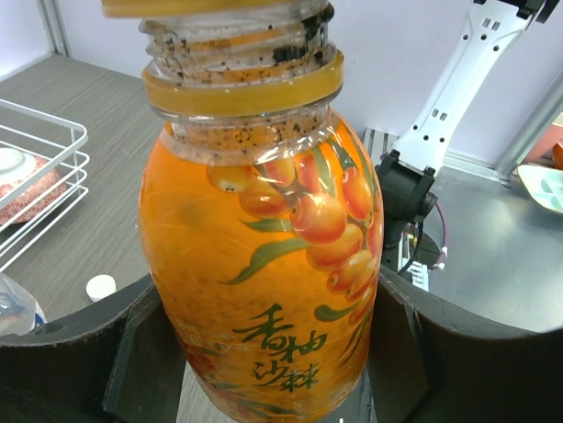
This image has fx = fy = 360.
point x=343, y=96 z-depth (centimeters): 74.1
farthest of point x=276, y=83 and point x=536, y=53: point x=536, y=53
point x=490, y=131 compared to point x=129, y=248, nearer: point x=129, y=248
point x=293, y=75 z distance from camera (centimeters): 6.8
